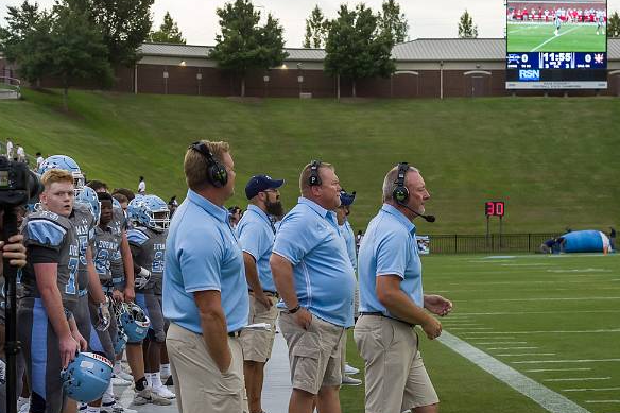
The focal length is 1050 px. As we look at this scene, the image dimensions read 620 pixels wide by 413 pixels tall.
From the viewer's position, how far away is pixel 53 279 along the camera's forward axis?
21.3 ft

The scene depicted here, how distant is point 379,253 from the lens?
6378mm

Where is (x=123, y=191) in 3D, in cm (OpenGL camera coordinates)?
(-190, 15, -1075)

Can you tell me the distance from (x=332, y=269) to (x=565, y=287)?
17437mm

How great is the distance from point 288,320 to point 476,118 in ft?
204

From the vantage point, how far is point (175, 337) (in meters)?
5.35

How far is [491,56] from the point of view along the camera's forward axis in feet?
257

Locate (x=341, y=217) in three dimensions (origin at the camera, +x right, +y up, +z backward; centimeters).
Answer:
(35, -12, -1162)

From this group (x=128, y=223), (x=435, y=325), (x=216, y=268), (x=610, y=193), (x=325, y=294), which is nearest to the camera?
(x=216, y=268)

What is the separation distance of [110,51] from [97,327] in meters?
63.6

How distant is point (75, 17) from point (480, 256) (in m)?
33.0

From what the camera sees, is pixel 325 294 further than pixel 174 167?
No

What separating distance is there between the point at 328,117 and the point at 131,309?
196ft

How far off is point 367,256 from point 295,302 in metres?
0.89

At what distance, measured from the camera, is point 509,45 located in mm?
63846

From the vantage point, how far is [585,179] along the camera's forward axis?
5878 cm

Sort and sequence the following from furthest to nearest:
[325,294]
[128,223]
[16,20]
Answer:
1. [16,20]
2. [128,223]
3. [325,294]

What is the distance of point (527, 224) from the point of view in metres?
52.7

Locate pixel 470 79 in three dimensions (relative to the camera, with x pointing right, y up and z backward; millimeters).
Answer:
(11861, 9393, -77781)

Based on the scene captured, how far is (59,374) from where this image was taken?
259 inches

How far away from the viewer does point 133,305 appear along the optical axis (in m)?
9.78

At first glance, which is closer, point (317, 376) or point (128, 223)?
point (317, 376)

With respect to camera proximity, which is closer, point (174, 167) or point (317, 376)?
point (317, 376)
